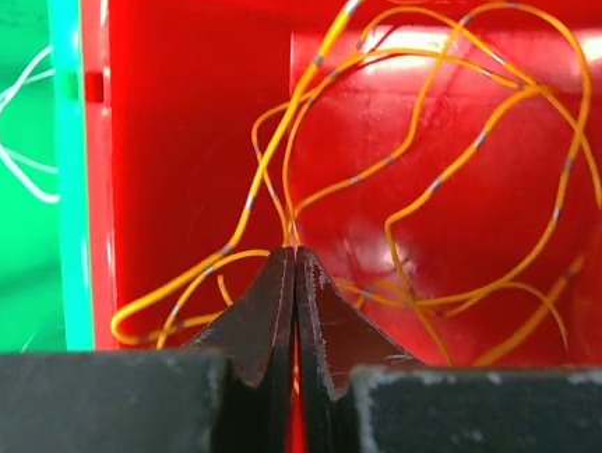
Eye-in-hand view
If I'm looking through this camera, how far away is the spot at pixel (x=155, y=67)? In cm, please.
12.8
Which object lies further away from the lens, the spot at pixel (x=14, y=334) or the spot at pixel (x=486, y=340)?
spot at pixel (x=14, y=334)
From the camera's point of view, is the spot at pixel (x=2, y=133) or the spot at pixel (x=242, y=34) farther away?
spot at pixel (x=2, y=133)
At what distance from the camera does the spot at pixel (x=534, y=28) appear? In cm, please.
14.3
